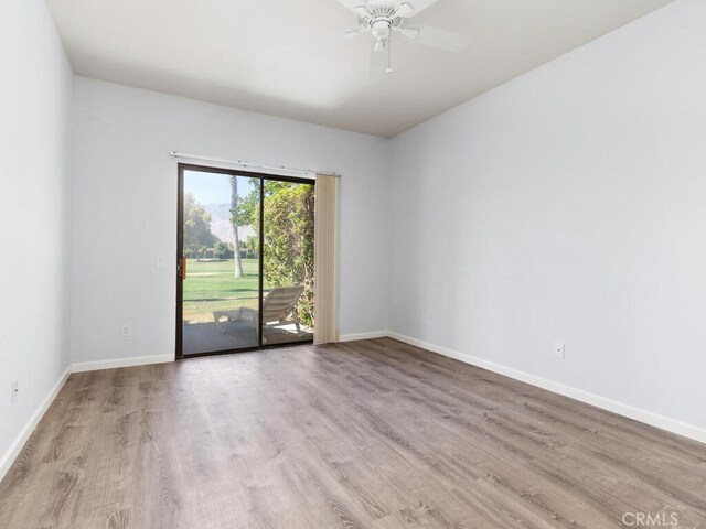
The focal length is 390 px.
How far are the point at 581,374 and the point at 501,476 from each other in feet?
4.93

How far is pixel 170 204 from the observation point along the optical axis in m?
4.04

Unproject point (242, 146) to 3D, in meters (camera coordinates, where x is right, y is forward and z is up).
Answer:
(-1.27, 4.41, 1.36)

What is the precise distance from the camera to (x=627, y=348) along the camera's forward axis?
2746 millimetres

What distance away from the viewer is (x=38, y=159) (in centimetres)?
247

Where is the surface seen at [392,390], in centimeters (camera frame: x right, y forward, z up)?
(33, 324, -106)

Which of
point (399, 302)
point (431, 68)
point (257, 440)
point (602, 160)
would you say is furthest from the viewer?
point (399, 302)

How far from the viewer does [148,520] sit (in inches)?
63.0

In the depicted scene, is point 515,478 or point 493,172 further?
point 493,172

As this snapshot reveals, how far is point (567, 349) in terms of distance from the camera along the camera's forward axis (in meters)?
3.13

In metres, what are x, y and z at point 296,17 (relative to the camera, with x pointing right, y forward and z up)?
(-0.40, 2.70, 1.74)

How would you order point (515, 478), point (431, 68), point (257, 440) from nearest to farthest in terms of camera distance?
point (515, 478) → point (257, 440) → point (431, 68)

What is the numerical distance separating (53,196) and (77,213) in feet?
2.68

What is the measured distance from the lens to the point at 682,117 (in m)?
2.48

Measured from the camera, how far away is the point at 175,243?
4059mm

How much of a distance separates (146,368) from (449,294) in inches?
128

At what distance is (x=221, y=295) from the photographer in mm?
4367

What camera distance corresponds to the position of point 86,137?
12.1ft

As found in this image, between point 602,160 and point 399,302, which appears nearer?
point 602,160

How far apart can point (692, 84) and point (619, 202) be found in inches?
31.6

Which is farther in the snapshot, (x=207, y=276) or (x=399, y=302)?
(x=399, y=302)

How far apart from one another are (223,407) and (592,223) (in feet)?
10.2

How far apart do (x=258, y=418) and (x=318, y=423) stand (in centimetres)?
42
